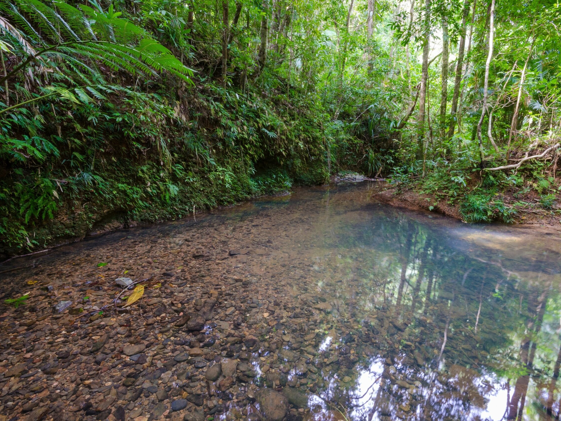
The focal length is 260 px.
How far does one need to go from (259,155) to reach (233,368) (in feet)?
20.5

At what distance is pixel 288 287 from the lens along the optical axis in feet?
9.08

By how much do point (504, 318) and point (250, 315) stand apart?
2283mm

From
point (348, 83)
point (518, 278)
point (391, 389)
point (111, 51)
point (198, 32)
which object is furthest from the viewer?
point (348, 83)

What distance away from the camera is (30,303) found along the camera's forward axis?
238 centimetres

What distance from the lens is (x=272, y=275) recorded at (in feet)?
9.93

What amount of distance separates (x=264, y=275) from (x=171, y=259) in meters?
1.24

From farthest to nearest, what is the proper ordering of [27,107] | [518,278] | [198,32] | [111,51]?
1. [198,32]
2. [27,107]
3. [518,278]
4. [111,51]

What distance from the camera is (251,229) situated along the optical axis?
4.66 m

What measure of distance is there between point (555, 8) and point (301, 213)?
21.2 feet

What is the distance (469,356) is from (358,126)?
1218cm

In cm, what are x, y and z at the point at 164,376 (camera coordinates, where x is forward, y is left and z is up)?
(168, 73, -106)

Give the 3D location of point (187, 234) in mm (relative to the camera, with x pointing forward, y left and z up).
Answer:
(4301, 1515, -390)

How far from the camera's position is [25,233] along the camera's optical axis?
11.0ft

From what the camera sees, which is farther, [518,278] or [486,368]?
[518,278]

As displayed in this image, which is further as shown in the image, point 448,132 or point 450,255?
point 448,132

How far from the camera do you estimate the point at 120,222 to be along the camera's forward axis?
4.42 m

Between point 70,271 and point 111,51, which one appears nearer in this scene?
point 111,51

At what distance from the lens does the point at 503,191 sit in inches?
227

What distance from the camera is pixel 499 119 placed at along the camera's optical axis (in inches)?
283

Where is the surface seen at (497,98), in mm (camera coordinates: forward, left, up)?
(6257, -5490, 2826)

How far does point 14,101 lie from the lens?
132 inches

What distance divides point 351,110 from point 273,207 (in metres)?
8.37
